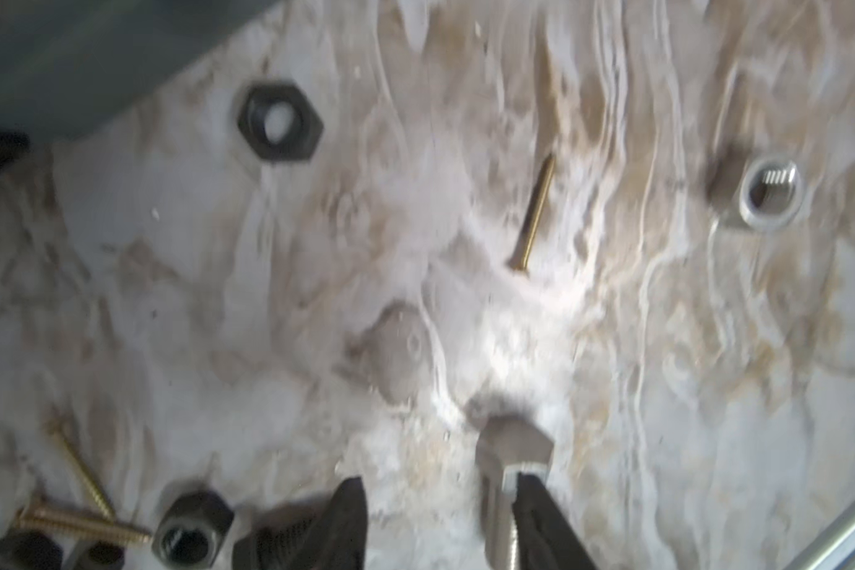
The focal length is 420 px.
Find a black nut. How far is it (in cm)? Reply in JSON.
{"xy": [192, 531], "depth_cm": 14.2}
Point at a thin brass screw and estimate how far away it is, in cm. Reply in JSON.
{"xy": [522, 253], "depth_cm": 14.6}
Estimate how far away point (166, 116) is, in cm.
12.9
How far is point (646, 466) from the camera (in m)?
0.163
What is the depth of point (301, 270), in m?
0.140
